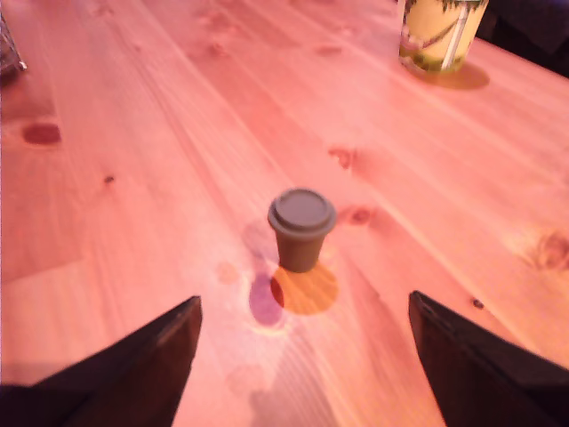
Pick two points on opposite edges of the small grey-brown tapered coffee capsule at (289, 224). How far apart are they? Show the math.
True size ≈ 3.2 cm
Edge pixels: (267, 214), (322, 241)
Size in the image = √((322 - 267)² + (241 - 214)²) = 61 px
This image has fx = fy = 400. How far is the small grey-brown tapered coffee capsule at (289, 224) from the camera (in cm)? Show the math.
Distance = focal length × true size / size in the image = 400 × 3.2 / 61 = 21.0 cm
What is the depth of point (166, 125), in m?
0.345
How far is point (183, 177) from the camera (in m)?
0.293
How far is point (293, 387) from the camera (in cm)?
18.3
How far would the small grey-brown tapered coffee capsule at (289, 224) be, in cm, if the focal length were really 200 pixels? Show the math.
Distance = focal length × true size / size in the image = 200 × 3.2 / 61 = 10.5 cm
